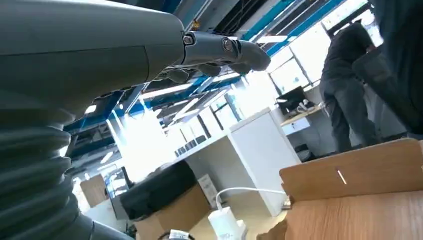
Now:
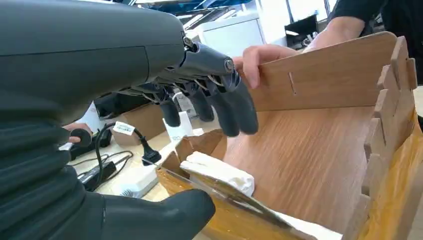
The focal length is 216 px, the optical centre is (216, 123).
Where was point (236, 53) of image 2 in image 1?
[260, 145]
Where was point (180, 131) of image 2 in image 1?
[227, 229]
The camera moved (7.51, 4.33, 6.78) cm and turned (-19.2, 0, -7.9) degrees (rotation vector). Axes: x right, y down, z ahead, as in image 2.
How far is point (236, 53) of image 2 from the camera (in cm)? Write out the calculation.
Match in image 1: (260, 145)
Lens distortion: small
Corrected for the turn = (260, 145) rotated by (19.2, 0, 7.9) degrees = (262, 78)
Disparity in x = 262 - 236 = 26 px
Pixels from centre = 262 - 216 = 46 px
Depth = (focal length × move right - pixels from centre × move ahead) / disparity = (216 × 7.51 - 46 × 6.78) / 26 = (1622.16 - 311.88) / 26 = 1310.28 / 26 = 50.4 cm
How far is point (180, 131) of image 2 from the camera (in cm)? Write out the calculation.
Match in image 1: (227, 229)
Lens distortion: small
Corrected for the turn = (227, 229) rotated by (19.2, 0, 7.9) degrees = (217, 150)
Disparity in x = 217 - 180 = 37 px
Pixels from centre = 217 - 216 = 1 px
Depth = (focal length × move right - pixels from centre × move ahead) / disparity = (216 × 7.51 - 1 × 6.78) / 37 = (1622.16 - 6.78) / 37 = 1615.38 / 37 = 43.7 cm
